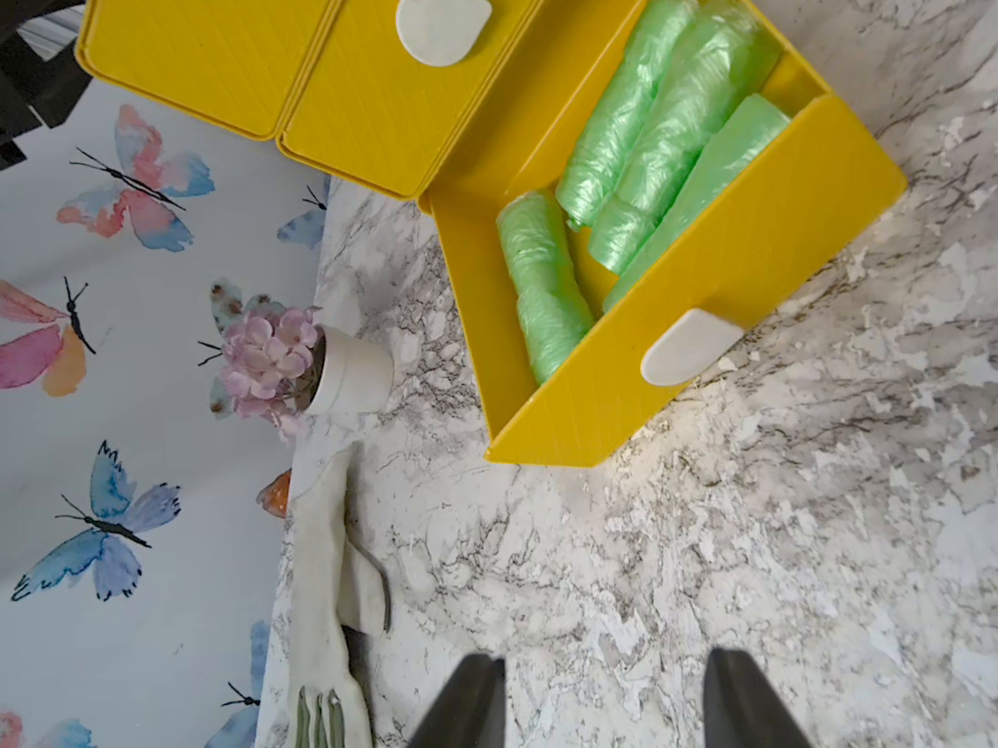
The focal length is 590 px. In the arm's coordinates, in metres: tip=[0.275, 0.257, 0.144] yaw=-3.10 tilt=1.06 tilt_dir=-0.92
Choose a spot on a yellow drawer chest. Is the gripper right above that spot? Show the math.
Yellow drawer chest: pixel (252, 41)
Where the gripper would land: (907, 637)
Gap right in the picture: about -0.158 m
Gap up in the picture: about 0.212 m
Picture right, in the arm's axes = (cos(yaw), sin(yaw)) = (cos(-3.10), sin(-3.10)) = (-0.999, -0.042)
Picture up, in the arm's axes = (-sin(yaw), cos(yaw)) = (0.042, -0.999)
Move = gap right * picture right + gap up * picture up = -0.158 * (-0.999, -0.042) + 0.212 * (0.042, -0.999) = (0.167, -0.205) m
Target = tip + move = (0.275, 0.257) + (0.167, -0.205) = (0.442, 0.052) m
Length of the move = sqrt(0.167^2 + (-0.205)^2) = 0.264 m
Lined up (within 0.02 m)? 0.264 >= 0.02, so no
